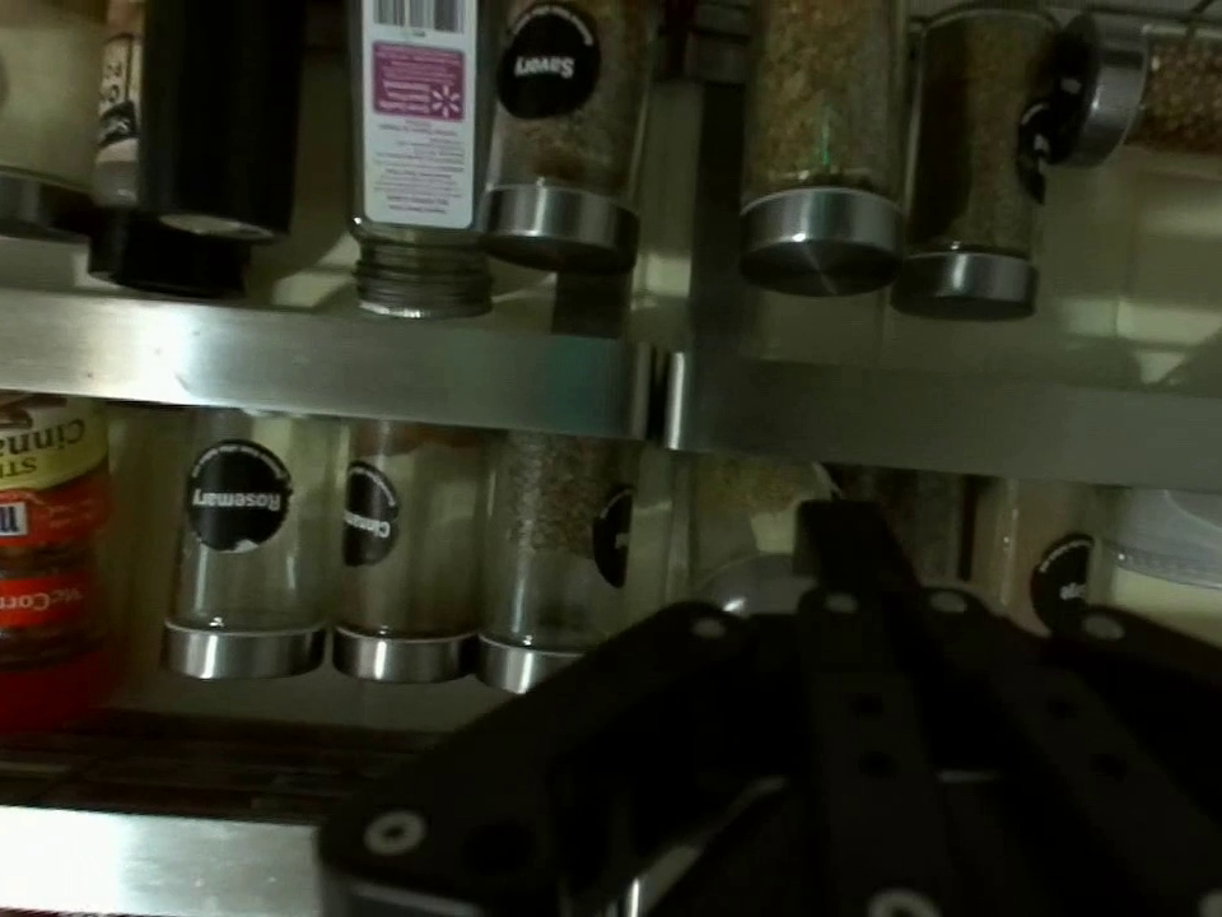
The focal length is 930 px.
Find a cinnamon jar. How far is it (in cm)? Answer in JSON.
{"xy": [404, 567], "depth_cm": 27.2}
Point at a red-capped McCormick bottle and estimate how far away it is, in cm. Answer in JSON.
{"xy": [21, 600], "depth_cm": 26.6}
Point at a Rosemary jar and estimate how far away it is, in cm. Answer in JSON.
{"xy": [238, 549], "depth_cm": 25.9}
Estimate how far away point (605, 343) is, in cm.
23.2
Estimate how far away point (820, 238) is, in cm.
22.8
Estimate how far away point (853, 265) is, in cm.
24.1
